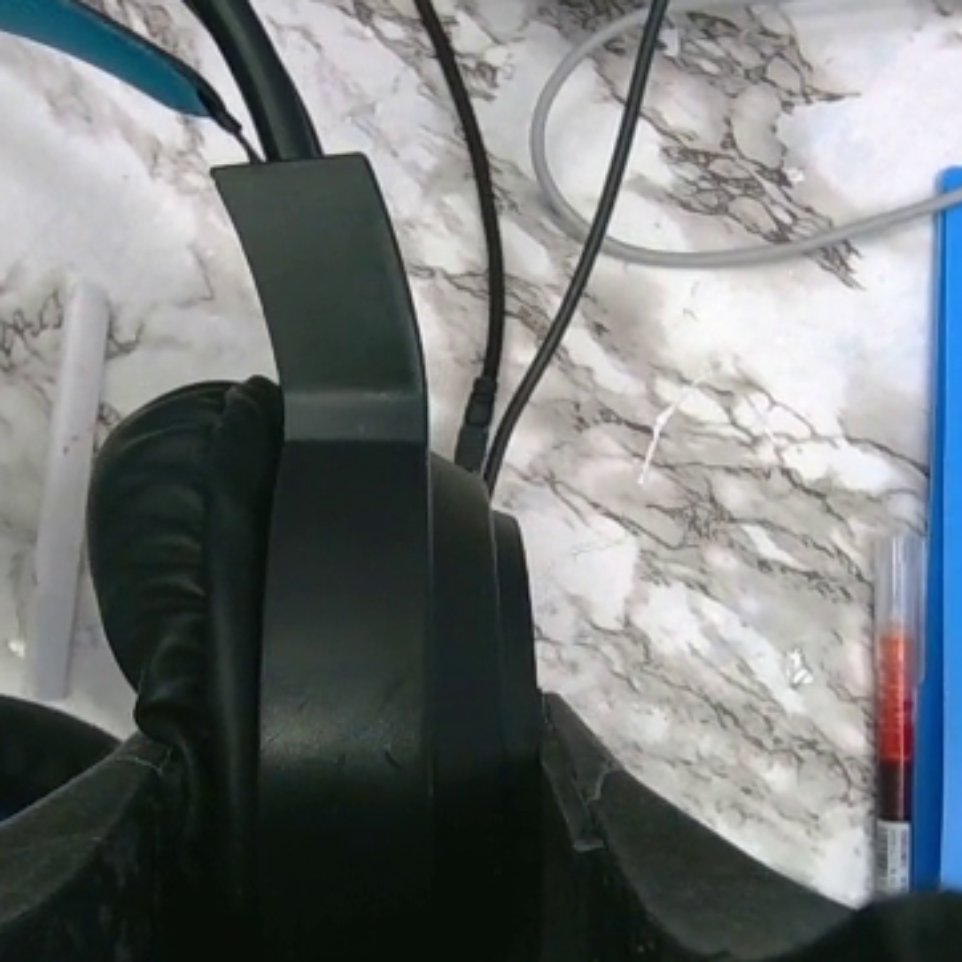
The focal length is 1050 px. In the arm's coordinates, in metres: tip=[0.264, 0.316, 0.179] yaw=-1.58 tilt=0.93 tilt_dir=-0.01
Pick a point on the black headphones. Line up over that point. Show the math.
Black headphones: pixel (312, 588)
Where the gripper would land: (400, 718)
Error right in the image ≈ -0.007 m
Error up in the image ≈ 0.017 m
Image right, in the arm's axes = (cos(yaw), sin(yaw)) = (cos(-1.58), sin(-1.58)) = (-0.009, -1.000)
Image up, in the arm's axes = (-sin(yaw), cos(yaw)) = (1.000, -0.009)
Move = error right × image right + error up × image up = -0.007 × (-0.009, -1.000) + 0.017 × (1.000, -0.009) = (0.017, 0.007) m
Target = tip + move = (0.264, 0.316) + (0.017, 0.007) = (0.281, 0.323) m
Distance to move = √(0.017² + 0.007²) = 0.018 m
Lined up to begin with (within 0.02 m)? 0.018 < 0.02, so yes
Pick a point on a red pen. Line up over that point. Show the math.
Red pen: pixel (902, 548)
Where the gripper would land: (400, 718)
Error right in the image ≈ 0.140 m
Error up in the image ≈ 0.037 m
Image right, in the arm's axes = (cos(yaw), sin(yaw)) = (cos(-1.58), sin(-1.58)) = (-0.009, -1.000)
Image up, in the arm's axes = (-sin(yaw), cos(yaw)) = (1.000, -0.009)
Move = error right × image right + error up × image up = 0.140 × (-0.009, -1.000) + 0.037 × (1.000, -0.009) = (0.036, -0.140) m
Target = tip + move = (0.264, 0.316) + (0.036, -0.140) = (0.300, 0.176) m
Distance to move = √(0.036² + (-0.140)²) = 0.145 m
Lined up to begin with (within 0.02 m)? 0.145 ≥ 0.02, so no
